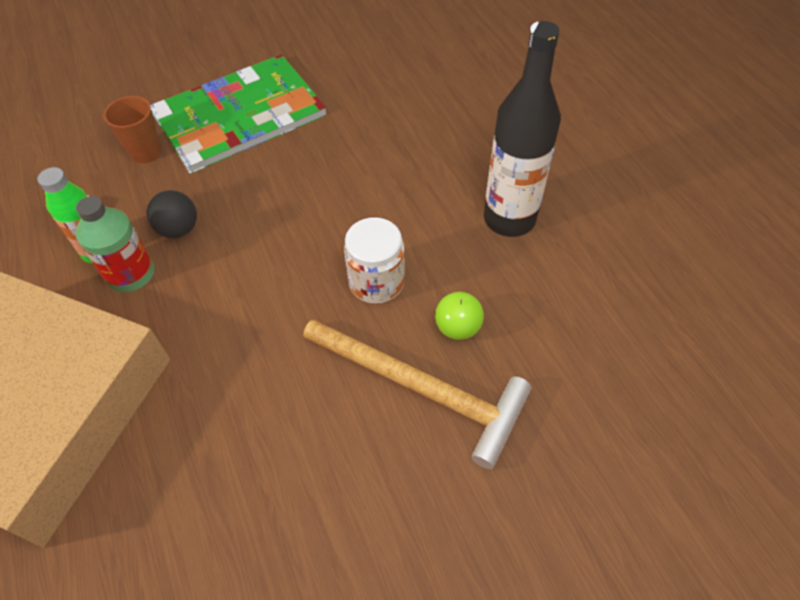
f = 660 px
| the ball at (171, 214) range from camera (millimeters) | 881 |
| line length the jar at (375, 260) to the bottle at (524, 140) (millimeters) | 226 |
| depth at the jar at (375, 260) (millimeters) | 788 |
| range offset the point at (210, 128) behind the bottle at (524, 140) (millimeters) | 260 |
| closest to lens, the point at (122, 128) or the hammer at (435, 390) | hammer at (435, 390) |
